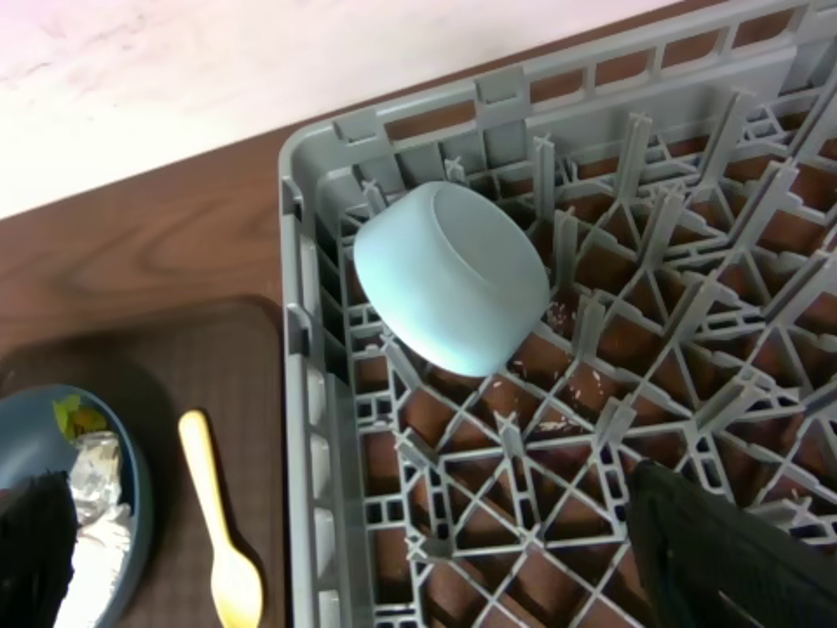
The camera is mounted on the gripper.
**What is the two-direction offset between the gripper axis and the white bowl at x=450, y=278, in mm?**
57 mm to the right; 37 mm down

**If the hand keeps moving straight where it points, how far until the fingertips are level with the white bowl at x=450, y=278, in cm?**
20.8 cm

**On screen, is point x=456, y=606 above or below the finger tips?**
below

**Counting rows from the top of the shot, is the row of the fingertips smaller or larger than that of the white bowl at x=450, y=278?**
larger

